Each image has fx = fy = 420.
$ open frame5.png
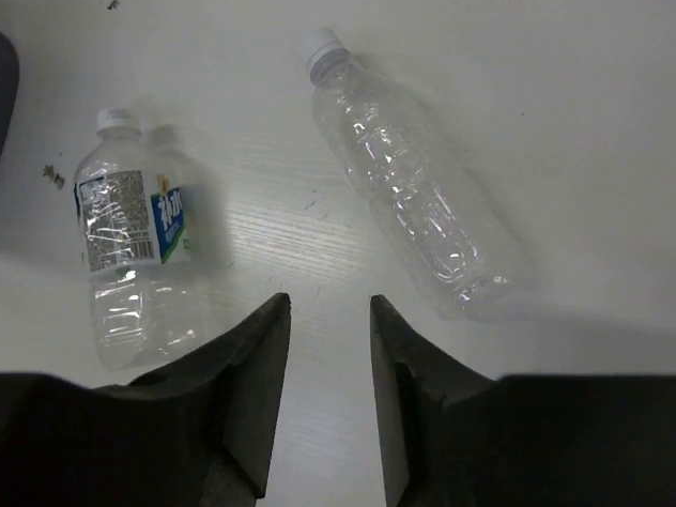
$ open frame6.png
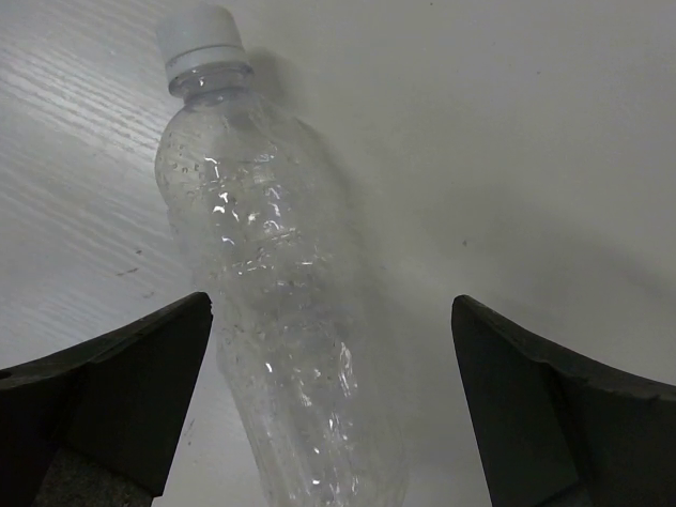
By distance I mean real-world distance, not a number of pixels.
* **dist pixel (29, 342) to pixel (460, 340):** 198 mm.
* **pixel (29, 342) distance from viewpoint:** 201 mm.
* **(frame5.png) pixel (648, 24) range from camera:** 267 mm.
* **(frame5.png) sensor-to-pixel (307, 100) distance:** 325 mm.
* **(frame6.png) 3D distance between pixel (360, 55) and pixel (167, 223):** 117 mm.
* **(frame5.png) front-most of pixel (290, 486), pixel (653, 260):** Pixel (653, 260).
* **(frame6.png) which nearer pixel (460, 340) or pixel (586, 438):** Pixel (586, 438).
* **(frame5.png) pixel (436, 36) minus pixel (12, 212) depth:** -98 mm.
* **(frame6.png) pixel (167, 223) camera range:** 196 mm.
